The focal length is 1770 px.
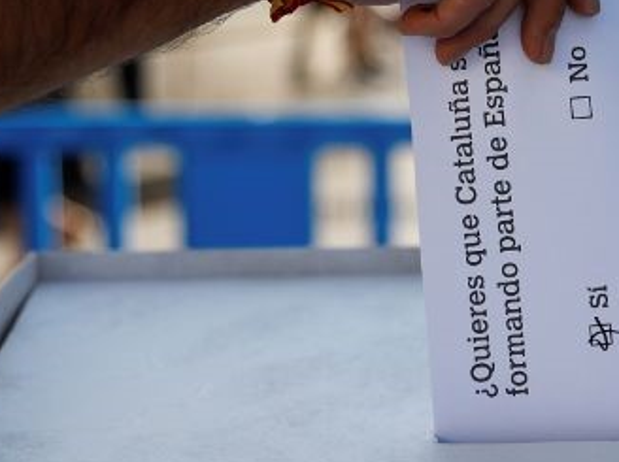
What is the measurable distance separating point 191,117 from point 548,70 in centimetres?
326

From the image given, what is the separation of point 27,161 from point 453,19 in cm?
334

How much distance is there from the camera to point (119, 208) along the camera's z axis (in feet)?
14.3

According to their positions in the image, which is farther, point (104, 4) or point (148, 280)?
point (148, 280)

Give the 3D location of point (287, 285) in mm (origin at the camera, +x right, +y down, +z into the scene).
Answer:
(-18, 46, 1498)

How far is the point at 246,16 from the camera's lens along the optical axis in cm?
1428

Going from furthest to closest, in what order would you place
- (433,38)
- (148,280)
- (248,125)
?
(248,125)
(148,280)
(433,38)

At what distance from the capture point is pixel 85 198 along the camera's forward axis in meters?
6.66

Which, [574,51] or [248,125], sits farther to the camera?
[248,125]

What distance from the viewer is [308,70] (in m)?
10.9

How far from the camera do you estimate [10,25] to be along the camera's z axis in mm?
1170

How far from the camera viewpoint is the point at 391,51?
1174cm

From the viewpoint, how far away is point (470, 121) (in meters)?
1.15

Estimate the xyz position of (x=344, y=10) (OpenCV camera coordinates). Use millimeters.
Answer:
(26, -165, 1317)

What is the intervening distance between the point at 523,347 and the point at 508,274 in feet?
0.16

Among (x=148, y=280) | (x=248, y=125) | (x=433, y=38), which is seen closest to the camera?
(x=433, y=38)

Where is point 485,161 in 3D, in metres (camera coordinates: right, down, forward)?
(0.11, -0.04, 1.13)

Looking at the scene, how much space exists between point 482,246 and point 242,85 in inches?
362

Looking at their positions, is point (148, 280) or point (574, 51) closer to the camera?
point (574, 51)

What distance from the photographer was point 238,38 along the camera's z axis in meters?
12.6

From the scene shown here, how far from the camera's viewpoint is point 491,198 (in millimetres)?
1135

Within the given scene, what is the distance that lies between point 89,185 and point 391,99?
10.4 feet

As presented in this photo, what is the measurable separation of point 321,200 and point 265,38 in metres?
6.03
